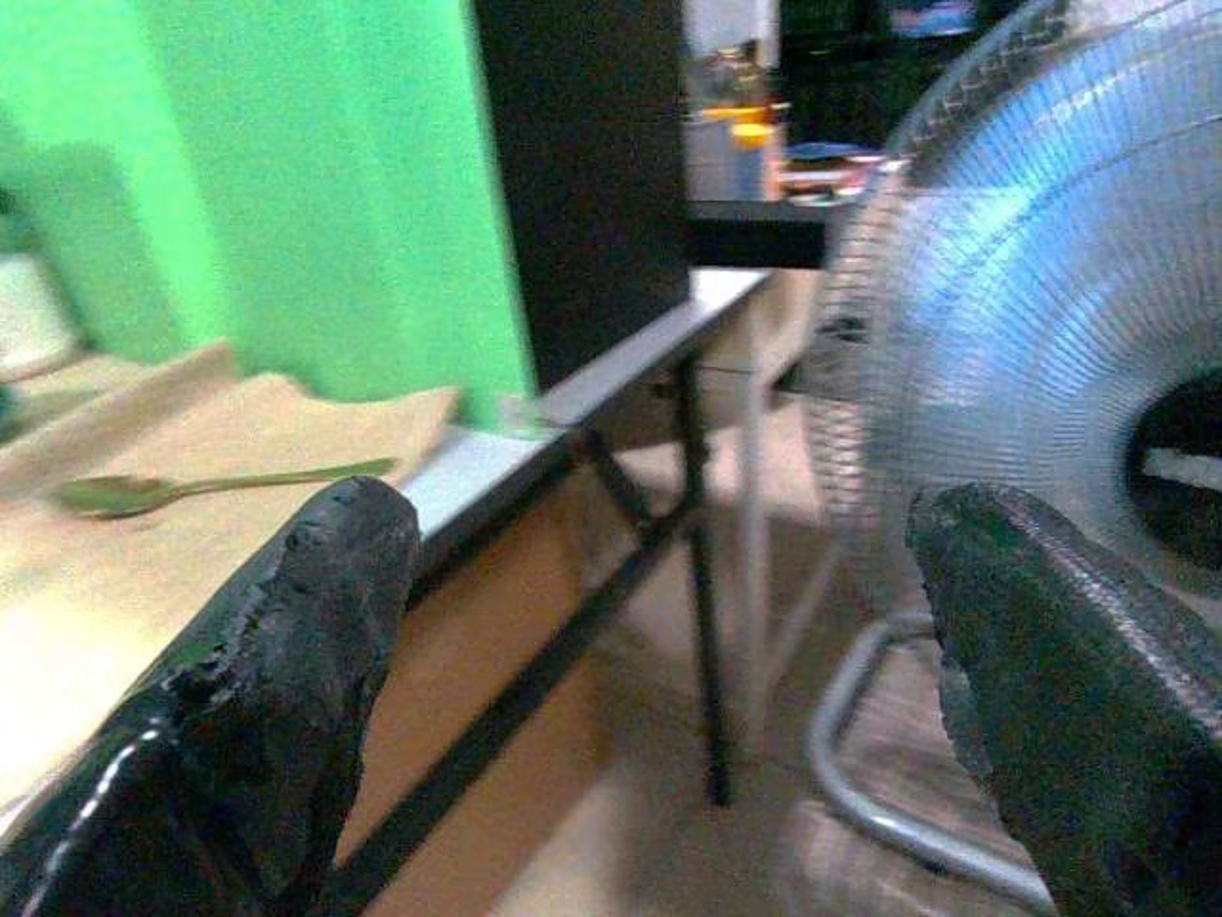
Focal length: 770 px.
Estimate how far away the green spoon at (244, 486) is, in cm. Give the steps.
Real size: about 18.7 cm
Edges: (58, 502), (385, 474)
Size in the image = sqrt((385 - 58)^2 + (502 - 474)^2) = 328 px
Depth = focal length * real size / size in the image = 770 * 18.7 / 328 = 43.9 cm
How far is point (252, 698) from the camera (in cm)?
6.2
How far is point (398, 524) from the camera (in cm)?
9.6
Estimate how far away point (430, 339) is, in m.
0.438
